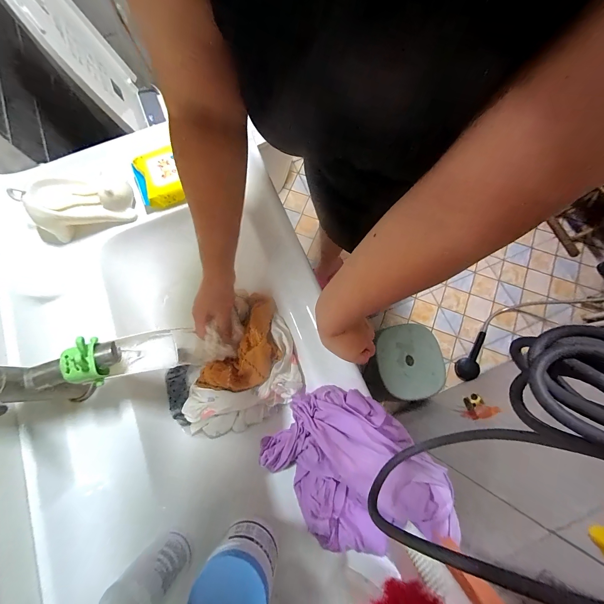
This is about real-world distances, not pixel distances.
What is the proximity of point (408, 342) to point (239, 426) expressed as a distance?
0.733m

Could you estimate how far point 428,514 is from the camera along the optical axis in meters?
0.342

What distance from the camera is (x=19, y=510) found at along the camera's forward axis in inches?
13.69

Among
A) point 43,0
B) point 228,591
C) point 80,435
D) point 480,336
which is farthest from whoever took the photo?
point 480,336

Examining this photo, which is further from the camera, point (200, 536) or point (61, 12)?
point (61, 12)

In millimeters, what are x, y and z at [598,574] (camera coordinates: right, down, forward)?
(269, 247, 256)

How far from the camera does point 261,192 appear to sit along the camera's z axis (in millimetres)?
498

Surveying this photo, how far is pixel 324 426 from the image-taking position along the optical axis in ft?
1.277

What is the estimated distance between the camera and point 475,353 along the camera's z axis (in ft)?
3.843

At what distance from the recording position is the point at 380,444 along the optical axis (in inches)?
14.03

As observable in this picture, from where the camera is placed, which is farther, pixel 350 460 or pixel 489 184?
pixel 350 460

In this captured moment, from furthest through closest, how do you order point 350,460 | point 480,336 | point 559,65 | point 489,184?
point 480,336 > point 350,460 > point 489,184 > point 559,65

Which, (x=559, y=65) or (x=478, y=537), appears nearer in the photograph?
(x=559, y=65)

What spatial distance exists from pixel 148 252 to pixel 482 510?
0.712 meters

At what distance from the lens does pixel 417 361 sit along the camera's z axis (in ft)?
3.389

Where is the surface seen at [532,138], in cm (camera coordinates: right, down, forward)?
(12.2, -8.7, 15.0)

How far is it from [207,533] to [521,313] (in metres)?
1.403

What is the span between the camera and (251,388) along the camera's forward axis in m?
0.480

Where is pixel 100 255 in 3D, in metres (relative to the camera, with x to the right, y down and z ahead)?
(-0.360, -0.083, 0.505)

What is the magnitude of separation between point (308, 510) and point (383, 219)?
0.388m

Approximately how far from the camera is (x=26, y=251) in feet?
1.602

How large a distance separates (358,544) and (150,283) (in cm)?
55.3

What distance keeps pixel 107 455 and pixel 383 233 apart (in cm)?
50.1
